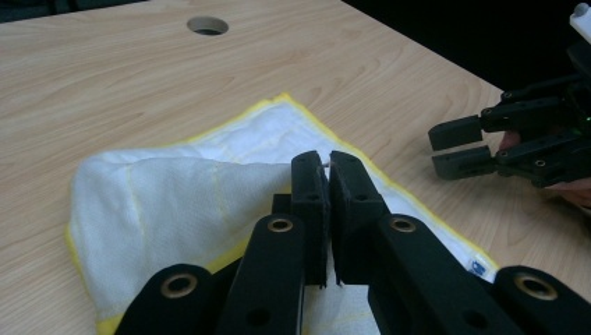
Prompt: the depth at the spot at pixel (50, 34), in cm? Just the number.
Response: 30.3

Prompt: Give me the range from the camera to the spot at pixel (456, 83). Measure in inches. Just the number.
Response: 15.4

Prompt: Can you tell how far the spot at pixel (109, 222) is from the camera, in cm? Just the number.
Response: 16.6

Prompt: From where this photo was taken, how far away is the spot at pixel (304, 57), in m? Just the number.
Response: 0.362

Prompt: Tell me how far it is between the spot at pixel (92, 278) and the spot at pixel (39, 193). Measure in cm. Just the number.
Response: 8.4

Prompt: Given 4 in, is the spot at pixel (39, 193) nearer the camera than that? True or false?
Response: False

